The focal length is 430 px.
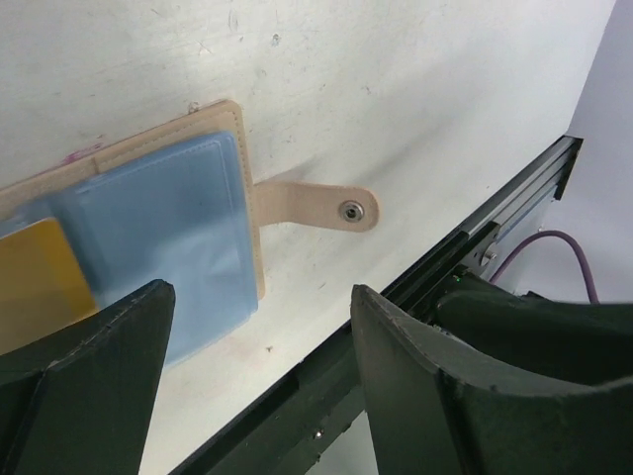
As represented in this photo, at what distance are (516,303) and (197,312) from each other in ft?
0.418

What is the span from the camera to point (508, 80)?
341mm

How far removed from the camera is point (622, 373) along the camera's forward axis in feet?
0.489

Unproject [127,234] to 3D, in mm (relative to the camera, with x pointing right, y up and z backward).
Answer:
(-66, 1, -144)

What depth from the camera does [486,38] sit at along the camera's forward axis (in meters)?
0.285

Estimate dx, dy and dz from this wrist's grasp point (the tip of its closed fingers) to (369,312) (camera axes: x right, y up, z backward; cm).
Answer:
(3.5, -0.2, 2.5)

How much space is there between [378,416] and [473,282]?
34.0cm

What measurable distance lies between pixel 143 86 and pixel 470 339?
143mm

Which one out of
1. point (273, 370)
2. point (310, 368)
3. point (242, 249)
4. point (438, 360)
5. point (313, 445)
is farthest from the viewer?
point (313, 445)

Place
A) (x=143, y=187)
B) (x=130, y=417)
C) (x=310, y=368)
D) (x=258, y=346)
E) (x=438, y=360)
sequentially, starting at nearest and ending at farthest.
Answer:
1. (x=438, y=360)
2. (x=130, y=417)
3. (x=143, y=187)
4. (x=258, y=346)
5. (x=310, y=368)

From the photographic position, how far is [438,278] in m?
0.407

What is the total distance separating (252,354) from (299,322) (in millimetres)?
38

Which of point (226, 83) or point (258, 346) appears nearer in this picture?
point (226, 83)

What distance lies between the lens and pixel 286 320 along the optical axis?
25.7 centimetres

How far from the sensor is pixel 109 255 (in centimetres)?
14.2

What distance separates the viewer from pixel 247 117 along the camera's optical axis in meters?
0.168

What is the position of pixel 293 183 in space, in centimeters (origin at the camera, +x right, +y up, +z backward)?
(-1.1, 2.4, -19.2)

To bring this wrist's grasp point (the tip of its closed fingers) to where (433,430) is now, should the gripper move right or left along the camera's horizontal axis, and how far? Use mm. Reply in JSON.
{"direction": "right", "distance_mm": 40}

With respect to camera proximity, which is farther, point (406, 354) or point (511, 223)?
point (511, 223)

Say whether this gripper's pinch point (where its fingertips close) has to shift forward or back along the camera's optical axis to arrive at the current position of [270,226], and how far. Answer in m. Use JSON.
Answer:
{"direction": "forward", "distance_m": 0.060}

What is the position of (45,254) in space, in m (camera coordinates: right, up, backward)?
(-0.082, -0.005, -0.121)

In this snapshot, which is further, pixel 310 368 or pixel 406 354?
pixel 310 368

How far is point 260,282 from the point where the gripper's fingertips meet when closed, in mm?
71

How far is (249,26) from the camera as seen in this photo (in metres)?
0.151

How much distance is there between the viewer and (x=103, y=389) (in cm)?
8.8

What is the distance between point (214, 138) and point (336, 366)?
0.798 ft

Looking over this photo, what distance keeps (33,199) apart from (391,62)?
0.177 m
